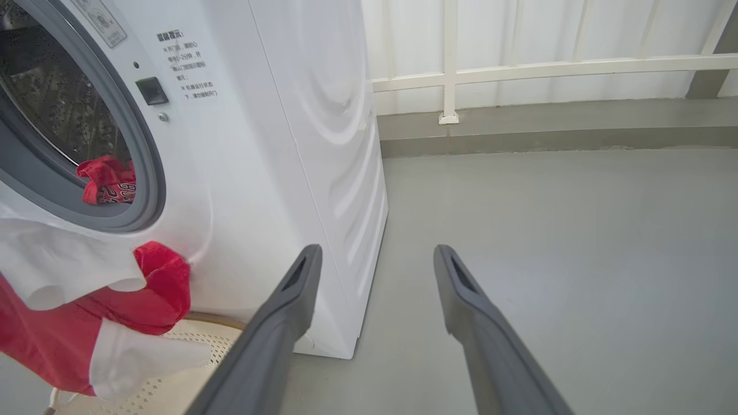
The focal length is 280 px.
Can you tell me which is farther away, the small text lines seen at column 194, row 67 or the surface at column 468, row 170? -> surface at column 468, row 170
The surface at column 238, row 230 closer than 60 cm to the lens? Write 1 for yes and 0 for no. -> 1
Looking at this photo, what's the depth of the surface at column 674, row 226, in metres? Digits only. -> 0.629
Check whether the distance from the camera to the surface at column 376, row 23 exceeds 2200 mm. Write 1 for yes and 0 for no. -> 0
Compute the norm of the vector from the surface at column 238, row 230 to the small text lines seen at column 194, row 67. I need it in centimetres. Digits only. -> 16.4
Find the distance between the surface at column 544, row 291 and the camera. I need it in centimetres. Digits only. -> 56.4
